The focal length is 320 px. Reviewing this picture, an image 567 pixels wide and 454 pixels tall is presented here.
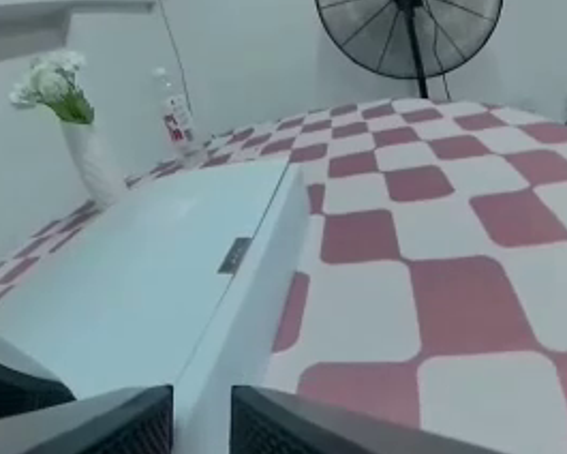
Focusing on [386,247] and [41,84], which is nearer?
[386,247]

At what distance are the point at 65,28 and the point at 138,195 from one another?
1.386m

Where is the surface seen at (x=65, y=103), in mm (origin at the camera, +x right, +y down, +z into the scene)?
(-354, -212, 441)

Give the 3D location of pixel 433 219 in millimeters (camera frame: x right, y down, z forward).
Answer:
(130, -6, 281)

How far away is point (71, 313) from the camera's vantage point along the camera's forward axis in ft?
0.532

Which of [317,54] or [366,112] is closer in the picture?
[366,112]

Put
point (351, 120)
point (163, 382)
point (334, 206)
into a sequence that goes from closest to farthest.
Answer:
1. point (163, 382)
2. point (334, 206)
3. point (351, 120)

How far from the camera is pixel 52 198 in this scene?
41.06 inches

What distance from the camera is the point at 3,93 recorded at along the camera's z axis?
2.805 ft

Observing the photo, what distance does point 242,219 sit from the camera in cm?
22.9

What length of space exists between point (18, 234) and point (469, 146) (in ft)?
4.160

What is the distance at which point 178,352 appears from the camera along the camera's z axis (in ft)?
0.438

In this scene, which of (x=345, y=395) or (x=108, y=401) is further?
(x=345, y=395)

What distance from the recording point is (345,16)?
1.275 metres

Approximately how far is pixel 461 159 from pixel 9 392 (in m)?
0.438

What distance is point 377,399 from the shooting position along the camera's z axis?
0.157 metres

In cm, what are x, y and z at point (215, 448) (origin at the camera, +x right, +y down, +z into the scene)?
(-2.7, 10.1, 12.8)

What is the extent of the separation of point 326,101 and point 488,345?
1744 mm

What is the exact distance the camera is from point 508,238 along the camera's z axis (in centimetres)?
23.2

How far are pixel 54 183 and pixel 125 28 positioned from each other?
91.1 centimetres

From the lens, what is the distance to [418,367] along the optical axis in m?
0.167

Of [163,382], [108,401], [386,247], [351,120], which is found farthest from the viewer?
[351,120]

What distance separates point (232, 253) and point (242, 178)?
11.4cm
